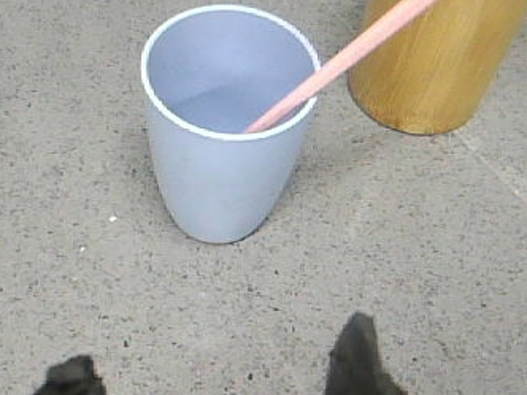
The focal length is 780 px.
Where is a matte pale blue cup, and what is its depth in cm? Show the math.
Pixel: (219, 65)
Edge pixels: (230, 5), (230, 241)
Span in pixels = 241 - 5 = 236 px
Actual span ≈ 11.7 cm
Distance = focal length × actual span / span in pixels = 780 × 11.7 / 236 = 38.7 cm
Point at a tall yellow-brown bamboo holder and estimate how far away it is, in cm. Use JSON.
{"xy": [424, 83], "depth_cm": 42.8}
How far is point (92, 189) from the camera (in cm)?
42.6
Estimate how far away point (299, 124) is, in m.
0.323
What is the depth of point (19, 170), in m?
0.429
